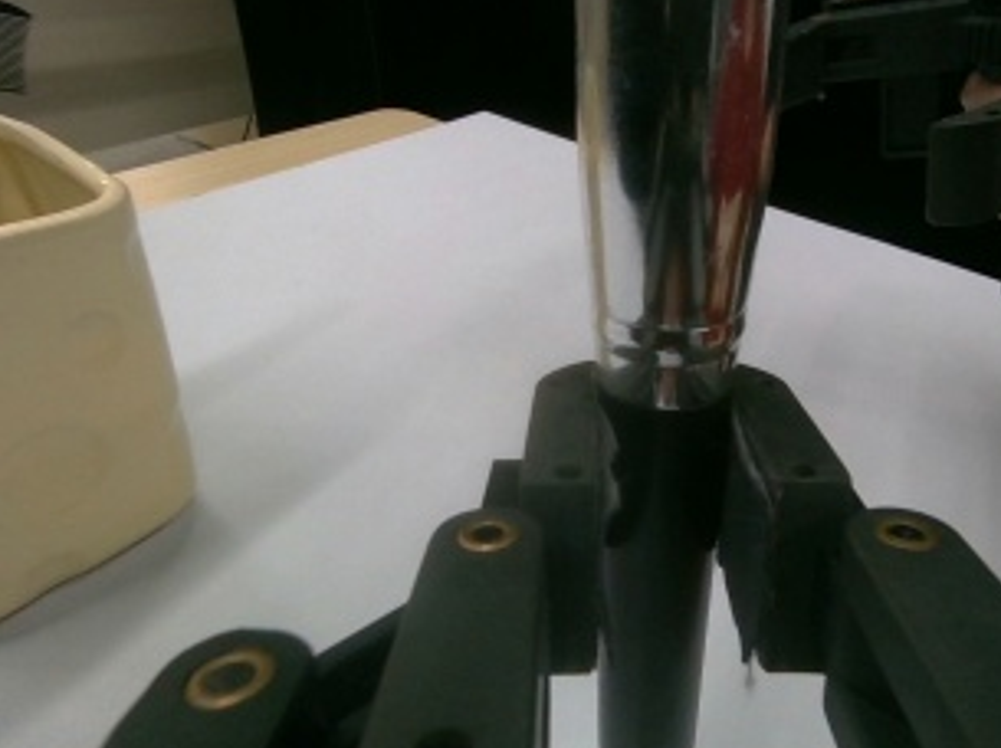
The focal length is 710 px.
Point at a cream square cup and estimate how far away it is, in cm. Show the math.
Pixel: (44, 477)
Opposite edges: (42, 136), (42, 592)
Apparent size = 592 - 136 = 456 px
Actual size ~ 12.2 cm
Distance from the camera = focal length * actual size / apparent size = 710 * 12.2 / 456 = 19.0 cm
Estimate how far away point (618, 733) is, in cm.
10.6
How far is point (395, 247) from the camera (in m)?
0.40
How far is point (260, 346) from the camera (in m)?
0.31
